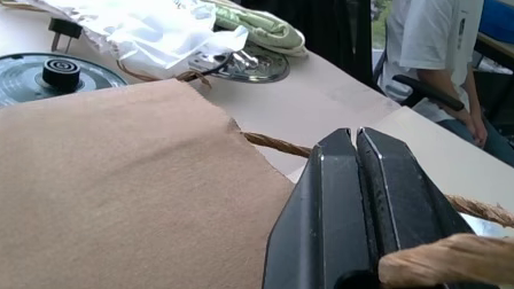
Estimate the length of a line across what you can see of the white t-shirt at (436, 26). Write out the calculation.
True span: about 26.9 cm
Opposite edges: (387, 20), (477, 32)
Span in the image = sqrt((477 - 387)^2 + (32 - 20)^2) = 91 px
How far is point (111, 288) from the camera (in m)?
0.094
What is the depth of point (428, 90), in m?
1.134
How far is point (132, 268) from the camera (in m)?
0.097
